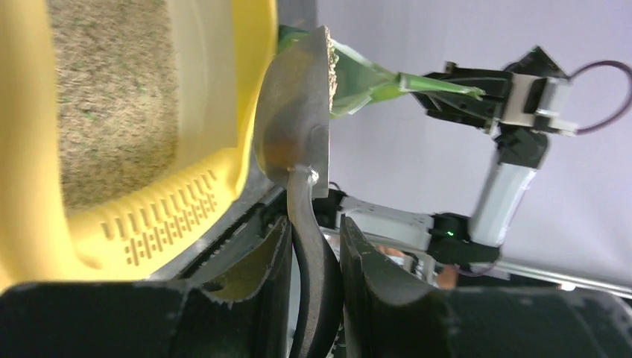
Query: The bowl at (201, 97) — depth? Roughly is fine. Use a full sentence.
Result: Measured from the camera, the bowl at (201, 97) is 41cm away.
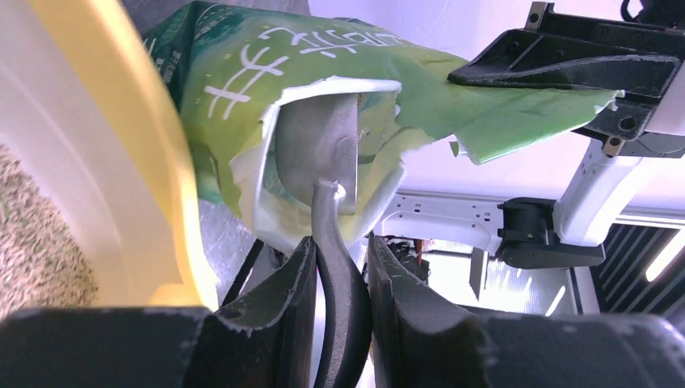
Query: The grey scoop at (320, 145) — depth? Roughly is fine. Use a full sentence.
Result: Measured from the camera, the grey scoop at (320, 145) is 16cm away.
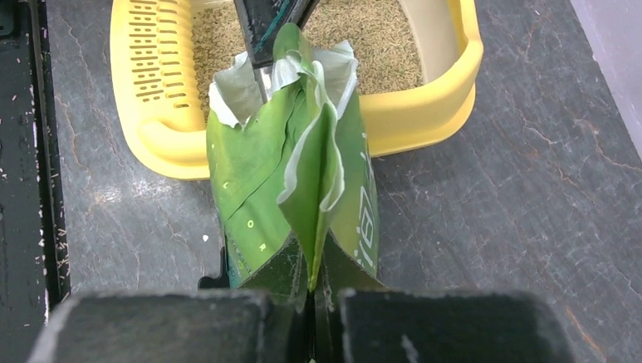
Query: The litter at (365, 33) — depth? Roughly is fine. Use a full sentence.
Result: Measured from the camera, the litter at (365, 33) is 46cm away.
